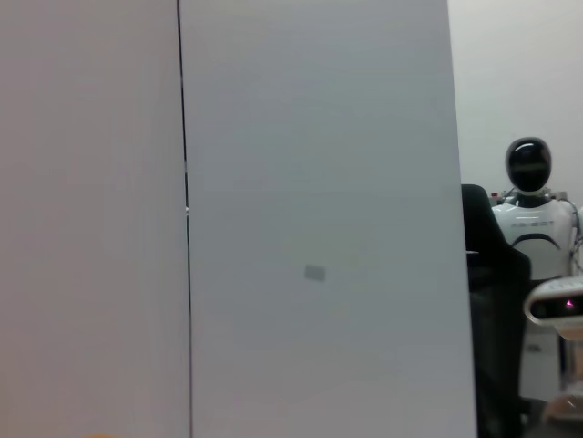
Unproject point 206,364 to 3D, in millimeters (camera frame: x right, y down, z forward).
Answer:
(-116, 211, 819)

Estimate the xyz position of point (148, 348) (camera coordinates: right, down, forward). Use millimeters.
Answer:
(-181, 168, 736)

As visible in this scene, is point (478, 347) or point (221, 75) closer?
point (221, 75)

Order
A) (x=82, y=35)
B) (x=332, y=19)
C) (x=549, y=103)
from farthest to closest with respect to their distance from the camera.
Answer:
(x=549, y=103)
(x=332, y=19)
(x=82, y=35)

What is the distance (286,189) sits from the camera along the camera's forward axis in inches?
31.26

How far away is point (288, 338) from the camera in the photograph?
782 mm

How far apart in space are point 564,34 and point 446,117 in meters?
2.332

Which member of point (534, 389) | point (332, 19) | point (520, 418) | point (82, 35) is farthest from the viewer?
point (534, 389)

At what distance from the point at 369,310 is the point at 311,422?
0.571 feet

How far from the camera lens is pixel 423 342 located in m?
0.725

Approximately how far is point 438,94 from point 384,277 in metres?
0.253

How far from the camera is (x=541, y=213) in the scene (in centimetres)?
208.7

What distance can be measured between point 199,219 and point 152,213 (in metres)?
0.090

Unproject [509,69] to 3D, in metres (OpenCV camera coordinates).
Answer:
(1.083, -0.731, 2.706)

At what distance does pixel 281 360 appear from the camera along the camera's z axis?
0.784 meters

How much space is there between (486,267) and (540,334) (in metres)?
0.930

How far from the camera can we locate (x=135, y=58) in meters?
0.759

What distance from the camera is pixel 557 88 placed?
8.635ft

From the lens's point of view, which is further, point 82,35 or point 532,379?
point 532,379

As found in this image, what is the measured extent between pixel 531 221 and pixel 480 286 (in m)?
0.766

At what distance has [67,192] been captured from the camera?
620 millimetres

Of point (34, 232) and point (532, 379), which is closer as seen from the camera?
point (34, 232)

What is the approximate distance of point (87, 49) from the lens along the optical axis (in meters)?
0.672
